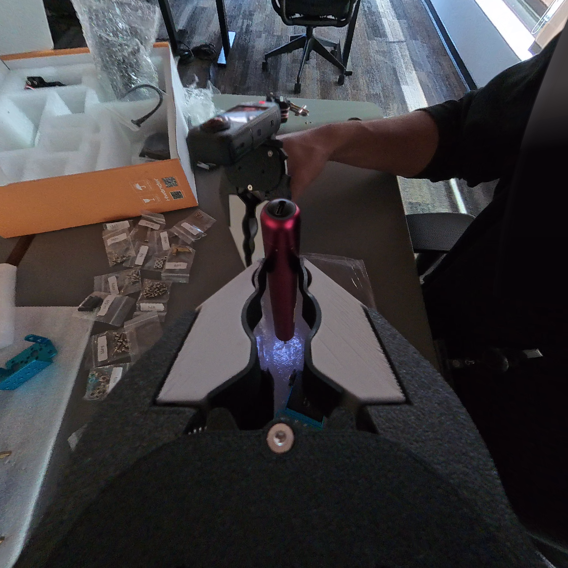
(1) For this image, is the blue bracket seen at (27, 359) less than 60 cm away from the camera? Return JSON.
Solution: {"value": true}
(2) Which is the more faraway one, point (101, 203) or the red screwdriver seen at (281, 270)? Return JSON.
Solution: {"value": "point (101, 203)"}
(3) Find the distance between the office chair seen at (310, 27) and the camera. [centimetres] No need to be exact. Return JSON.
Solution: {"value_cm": 178}
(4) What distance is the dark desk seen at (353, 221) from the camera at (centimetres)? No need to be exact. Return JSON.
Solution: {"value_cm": 39}
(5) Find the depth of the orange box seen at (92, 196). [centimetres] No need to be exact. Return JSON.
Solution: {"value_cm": 33}
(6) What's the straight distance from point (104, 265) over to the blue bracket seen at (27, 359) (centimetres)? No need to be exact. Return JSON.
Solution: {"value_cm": 14}
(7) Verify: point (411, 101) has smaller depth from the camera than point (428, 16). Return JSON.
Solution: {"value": true}
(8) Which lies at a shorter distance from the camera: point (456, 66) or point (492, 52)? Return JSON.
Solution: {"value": "point (492, 52)"}
